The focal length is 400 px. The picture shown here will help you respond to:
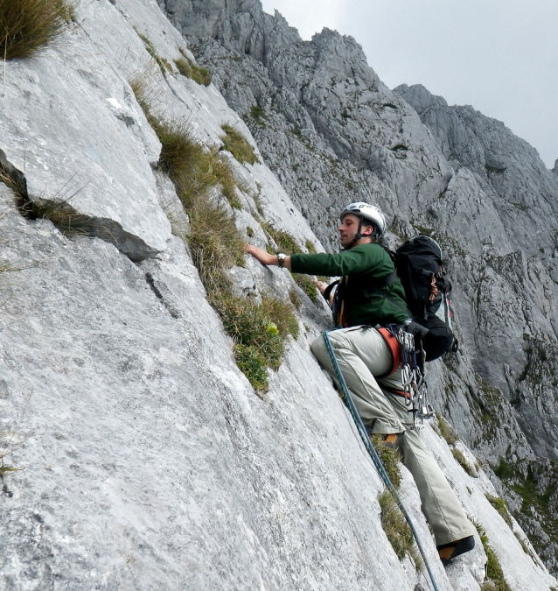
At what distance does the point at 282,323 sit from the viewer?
581 centimetres

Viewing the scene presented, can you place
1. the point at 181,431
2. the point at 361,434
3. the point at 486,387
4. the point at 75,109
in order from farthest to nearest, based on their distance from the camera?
the point at 486,387, the point at 361,434, the point at 75,109, the point at 181,431

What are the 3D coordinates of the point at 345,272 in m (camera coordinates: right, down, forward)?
(1.08, -0.37, 6.47)

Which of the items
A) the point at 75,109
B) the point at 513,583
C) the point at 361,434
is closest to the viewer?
the point at 75,109

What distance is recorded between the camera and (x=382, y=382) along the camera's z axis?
7086 mm

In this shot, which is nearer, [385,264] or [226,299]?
[226,299]

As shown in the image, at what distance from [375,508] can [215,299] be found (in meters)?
3.40

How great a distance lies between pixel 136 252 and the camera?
424 cm

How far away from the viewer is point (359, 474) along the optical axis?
529cm

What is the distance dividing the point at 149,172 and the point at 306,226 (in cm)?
1164

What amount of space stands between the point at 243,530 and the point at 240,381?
158 cm

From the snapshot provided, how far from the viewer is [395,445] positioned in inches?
270

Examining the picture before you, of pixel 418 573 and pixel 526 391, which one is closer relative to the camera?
pixel 418 573

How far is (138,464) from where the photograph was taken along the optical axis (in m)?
2.38

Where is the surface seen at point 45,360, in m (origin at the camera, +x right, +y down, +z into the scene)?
(-1.46, 0.40, 2.51)

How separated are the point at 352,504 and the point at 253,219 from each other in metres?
5.93

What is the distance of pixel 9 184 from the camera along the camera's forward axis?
10.6 feet

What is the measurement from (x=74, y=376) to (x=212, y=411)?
1.17 meters

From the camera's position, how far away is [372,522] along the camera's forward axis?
486 cm

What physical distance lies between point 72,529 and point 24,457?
16.3 inches

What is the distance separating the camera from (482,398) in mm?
68062

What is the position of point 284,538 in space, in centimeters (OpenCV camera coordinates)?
(5, 194, 322)

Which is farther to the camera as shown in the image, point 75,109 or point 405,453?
point 405,453
